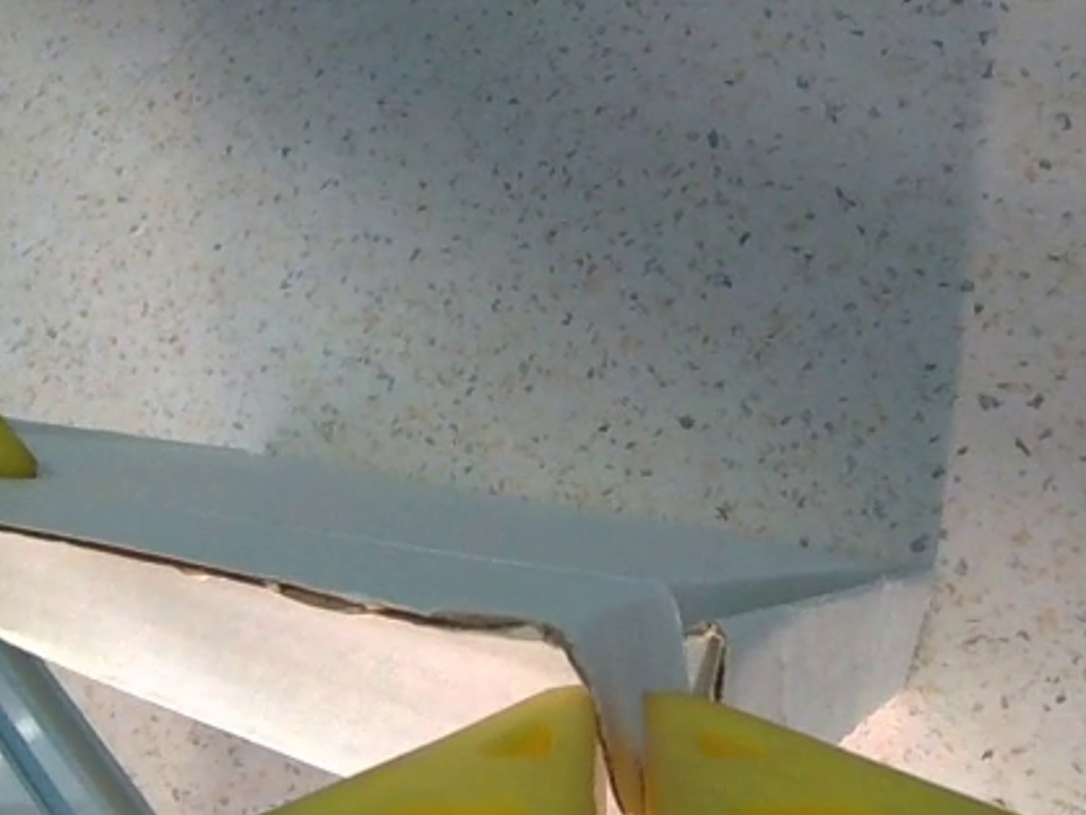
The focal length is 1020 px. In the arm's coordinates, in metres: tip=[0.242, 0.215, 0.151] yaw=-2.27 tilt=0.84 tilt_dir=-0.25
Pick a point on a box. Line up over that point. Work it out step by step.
Box: pixel (298, 592)
Going straight down, the gripper lands at: (860, 697)
Error right in the picture ≈ -0.040 m
Error up in the picture ≈ 0.015 m
Picture right, in the arm's axes = (cos(yaw), sin(yaw)) = (cos(-2.27), sin(-2.27)) = (-0.644, -0.765)
Picture up, in the arm's axes = (-sin(yaw), cos(yaw)) = (0.765, -0.644)
Move = error right * picture right + error up * picture up = -0.040 * (-0.644, -0.765) + 0.015 * (0.765, -0.644) = (0.037, 0.021) m
Target = tip + move = (0.242, 0.215) + (0.037, 0.021) = (0.279, 0.236) m
Distance to move = sqrt(0.037^2 + 0.021^2) = 0.043 m
Lined up to begin with (within 0.02 m)? 0.043 >= 0.02, so no
